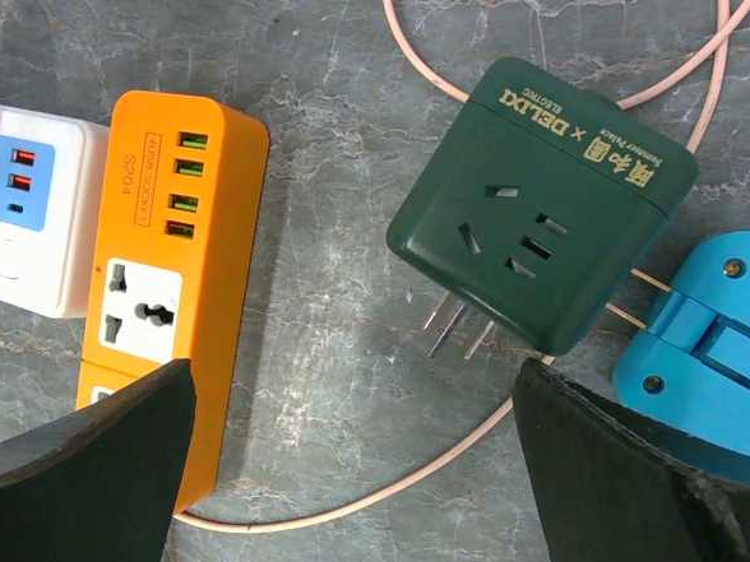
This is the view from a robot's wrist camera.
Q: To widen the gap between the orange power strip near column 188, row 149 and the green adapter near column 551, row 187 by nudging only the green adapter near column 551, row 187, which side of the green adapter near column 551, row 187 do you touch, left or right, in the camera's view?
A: left
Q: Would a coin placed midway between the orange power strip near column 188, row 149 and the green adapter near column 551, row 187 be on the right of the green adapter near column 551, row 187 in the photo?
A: no
